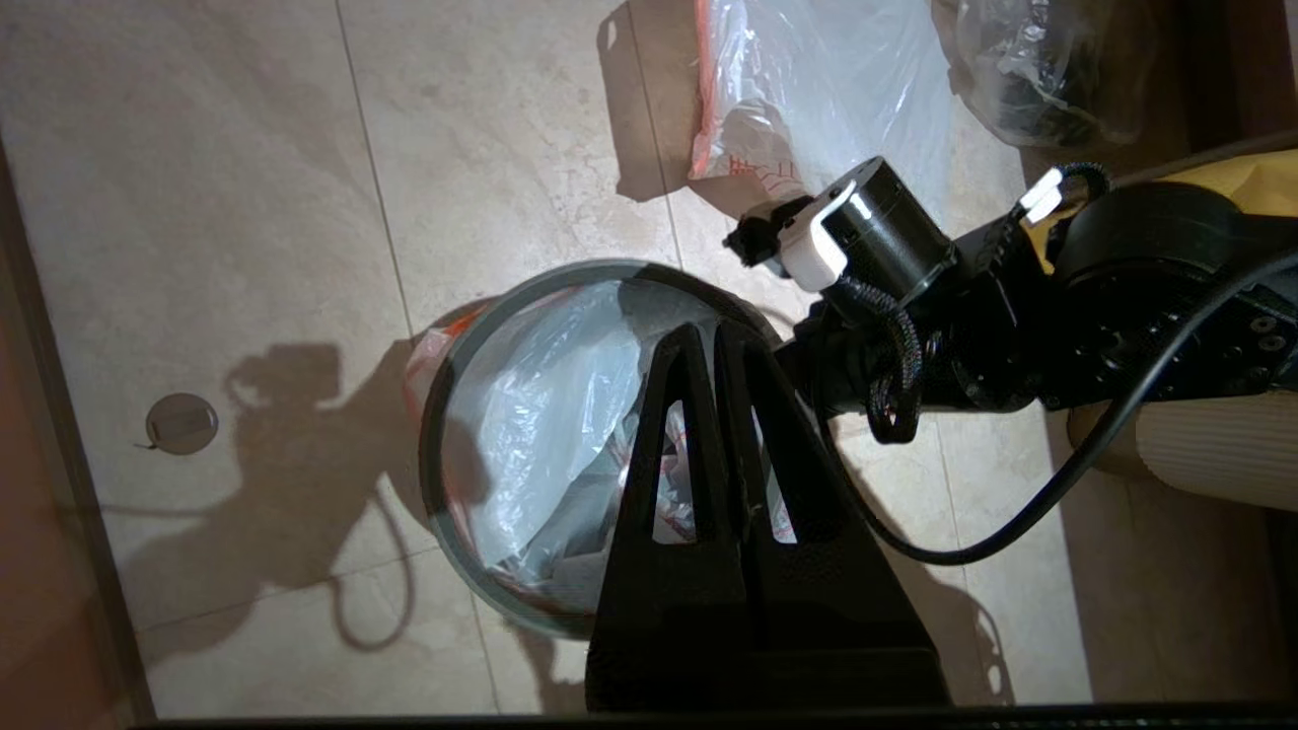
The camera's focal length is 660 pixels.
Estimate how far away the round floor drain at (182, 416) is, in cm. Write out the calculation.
Real size ≈ 5.9 cm
Edge pixels: (182, 393), (182, 454)
Size in pixels = 454 - 393 = 61 px
Depth = focal length · real size / size in pixels = 660 · 5.9 / 61 = 63.8 cm
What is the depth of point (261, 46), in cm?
66.5
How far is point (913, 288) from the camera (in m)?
0.278
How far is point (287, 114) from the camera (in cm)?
67.2
